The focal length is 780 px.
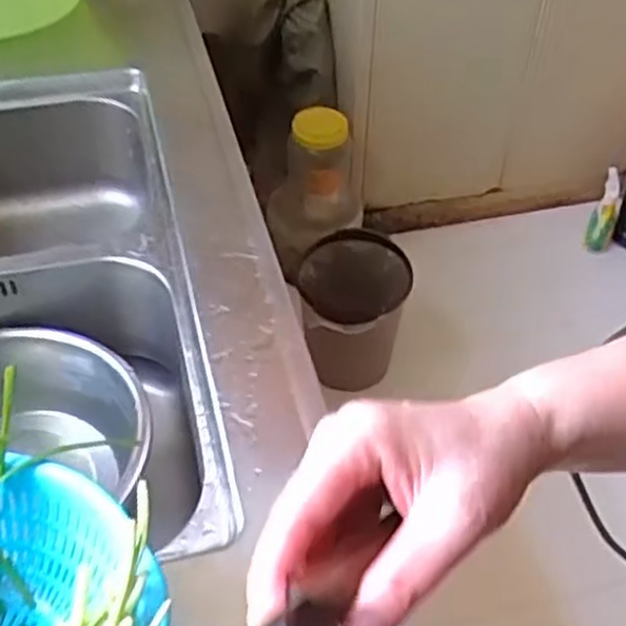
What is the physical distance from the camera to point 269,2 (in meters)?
1.60

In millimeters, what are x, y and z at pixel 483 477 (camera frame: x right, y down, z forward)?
(64, 62, 291)

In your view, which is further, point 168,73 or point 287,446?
point 168,73

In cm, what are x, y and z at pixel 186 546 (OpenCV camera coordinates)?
(-9.6, 17.6, 58.7)

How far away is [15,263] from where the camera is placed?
0.81 meters

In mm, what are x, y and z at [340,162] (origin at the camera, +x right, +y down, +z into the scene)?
(55, -295, 1539)

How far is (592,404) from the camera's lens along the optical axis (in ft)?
1.06

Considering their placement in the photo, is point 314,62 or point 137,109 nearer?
point 137,109

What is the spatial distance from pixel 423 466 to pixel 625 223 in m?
1.52

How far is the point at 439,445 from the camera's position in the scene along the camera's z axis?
296 mm

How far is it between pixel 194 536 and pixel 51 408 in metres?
0.32

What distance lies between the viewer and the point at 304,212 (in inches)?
62.43

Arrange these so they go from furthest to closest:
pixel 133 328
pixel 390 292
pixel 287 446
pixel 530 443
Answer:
pixel 390 292, pixel 133 328, pixel 287 446, pixel 530 443

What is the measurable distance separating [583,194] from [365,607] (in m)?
1.87

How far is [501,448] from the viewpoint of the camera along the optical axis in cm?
30.2

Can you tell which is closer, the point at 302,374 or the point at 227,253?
the point at 302,374

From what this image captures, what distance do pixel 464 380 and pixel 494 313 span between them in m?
0.18

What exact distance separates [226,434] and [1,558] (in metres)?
0.19

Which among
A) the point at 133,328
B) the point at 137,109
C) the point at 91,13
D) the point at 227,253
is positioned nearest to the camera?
the point at 227,253

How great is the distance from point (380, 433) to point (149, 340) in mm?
631

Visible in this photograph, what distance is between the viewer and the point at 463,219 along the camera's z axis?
5.990 feet

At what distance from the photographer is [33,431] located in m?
0.83

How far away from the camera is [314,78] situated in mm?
1626
